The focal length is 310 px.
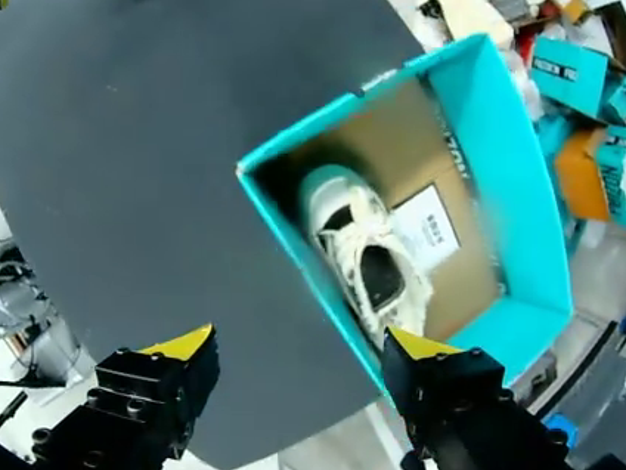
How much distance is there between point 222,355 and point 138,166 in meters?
0.28

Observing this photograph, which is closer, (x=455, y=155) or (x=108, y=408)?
(x=108, y=408)

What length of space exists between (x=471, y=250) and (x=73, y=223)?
59.0cm

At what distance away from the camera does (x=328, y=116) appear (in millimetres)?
249

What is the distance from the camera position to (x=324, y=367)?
1.440 feet

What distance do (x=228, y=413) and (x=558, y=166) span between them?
5.035 ft

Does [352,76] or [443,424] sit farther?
[352,76]

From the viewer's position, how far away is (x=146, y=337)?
386 mm

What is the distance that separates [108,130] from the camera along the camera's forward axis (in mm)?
328

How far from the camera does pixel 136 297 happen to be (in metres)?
0.37

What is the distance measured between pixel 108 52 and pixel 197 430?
60.1 centimetres

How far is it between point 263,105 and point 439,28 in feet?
3.83

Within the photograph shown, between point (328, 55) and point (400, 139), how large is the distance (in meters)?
0.15

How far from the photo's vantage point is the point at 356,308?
333mm

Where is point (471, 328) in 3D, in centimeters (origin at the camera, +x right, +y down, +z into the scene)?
(26.4, 15.8, 45.6)

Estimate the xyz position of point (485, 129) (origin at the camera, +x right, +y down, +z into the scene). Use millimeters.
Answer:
(212, -127, 326)

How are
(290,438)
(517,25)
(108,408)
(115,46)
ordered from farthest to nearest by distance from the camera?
1. (517,25)
2. (290,438)
3. (115,46)
4. (108,408)

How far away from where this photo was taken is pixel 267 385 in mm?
430

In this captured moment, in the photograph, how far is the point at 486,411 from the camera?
0.212 feet

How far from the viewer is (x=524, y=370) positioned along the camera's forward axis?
32.7 cm

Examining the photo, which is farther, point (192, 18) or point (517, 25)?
point (517, 25)

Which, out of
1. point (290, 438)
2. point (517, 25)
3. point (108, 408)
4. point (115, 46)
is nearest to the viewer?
point (108, 408)

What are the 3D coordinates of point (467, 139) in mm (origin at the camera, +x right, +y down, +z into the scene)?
(205, -123, 363)
